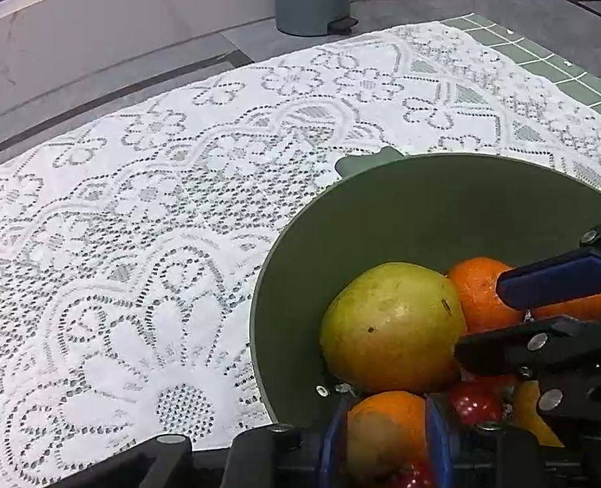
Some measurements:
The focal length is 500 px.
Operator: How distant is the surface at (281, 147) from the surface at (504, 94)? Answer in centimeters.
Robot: 23.0 cm
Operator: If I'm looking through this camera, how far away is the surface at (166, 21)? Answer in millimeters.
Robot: 1499 mm
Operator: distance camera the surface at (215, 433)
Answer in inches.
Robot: 9.2 in
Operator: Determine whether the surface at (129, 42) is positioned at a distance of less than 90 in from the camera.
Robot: Yes
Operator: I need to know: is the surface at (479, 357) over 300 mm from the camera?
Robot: No
